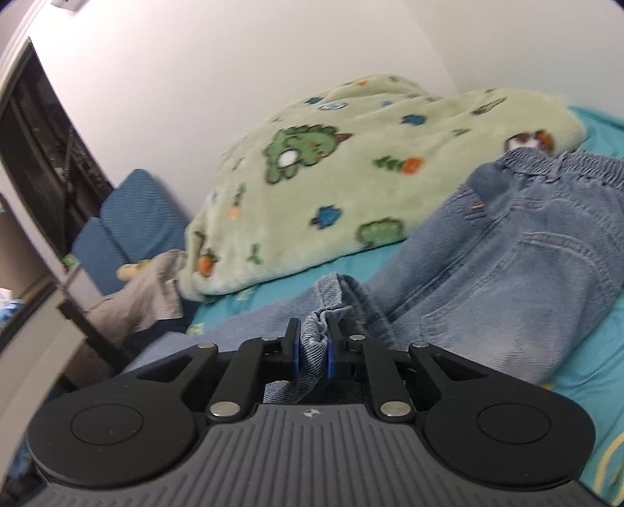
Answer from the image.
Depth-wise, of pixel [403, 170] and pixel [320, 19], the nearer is pixel [403, 170].
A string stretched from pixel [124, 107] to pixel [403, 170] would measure 115.6 cm.
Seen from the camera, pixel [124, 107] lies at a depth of 91.7 cm.
